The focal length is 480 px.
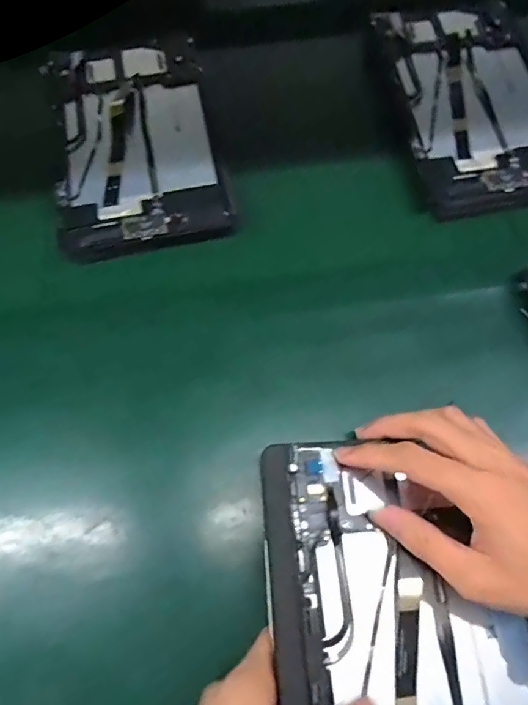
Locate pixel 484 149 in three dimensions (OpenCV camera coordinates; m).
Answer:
(0.207, -0.190, 0.454)

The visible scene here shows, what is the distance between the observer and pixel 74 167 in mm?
450

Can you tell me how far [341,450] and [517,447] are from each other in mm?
189

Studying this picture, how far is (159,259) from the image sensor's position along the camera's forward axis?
1.746 ft

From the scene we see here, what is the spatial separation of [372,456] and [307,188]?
1.002 feet

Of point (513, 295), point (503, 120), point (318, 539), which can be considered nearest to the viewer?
point (318, 539)

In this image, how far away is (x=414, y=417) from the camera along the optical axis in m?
0.326

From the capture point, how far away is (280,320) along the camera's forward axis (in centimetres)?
53.6

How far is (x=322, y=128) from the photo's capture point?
49.5cm

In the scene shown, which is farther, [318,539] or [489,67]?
[489,67]

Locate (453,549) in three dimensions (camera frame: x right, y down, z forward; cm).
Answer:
(11.4, 11.9, 29.3)

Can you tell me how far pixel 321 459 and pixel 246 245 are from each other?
0.278 metres

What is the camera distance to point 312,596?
0.982ft

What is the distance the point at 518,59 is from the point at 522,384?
33.6cm

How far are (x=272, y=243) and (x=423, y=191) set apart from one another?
0.160m

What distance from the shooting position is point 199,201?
43.3cm

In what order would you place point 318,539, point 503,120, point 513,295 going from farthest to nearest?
1. point 503,120
2. point 513,295
3. point 318,539

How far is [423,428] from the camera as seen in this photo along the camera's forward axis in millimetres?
320

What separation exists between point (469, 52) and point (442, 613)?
0.514 metres

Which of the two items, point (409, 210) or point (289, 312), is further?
point (289, 312)

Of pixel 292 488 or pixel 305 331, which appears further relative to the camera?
pixel 305 331

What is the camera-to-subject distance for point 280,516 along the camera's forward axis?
0.321 m

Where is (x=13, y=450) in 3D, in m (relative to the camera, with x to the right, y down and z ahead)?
(-0.276, 0.107, 0.532)
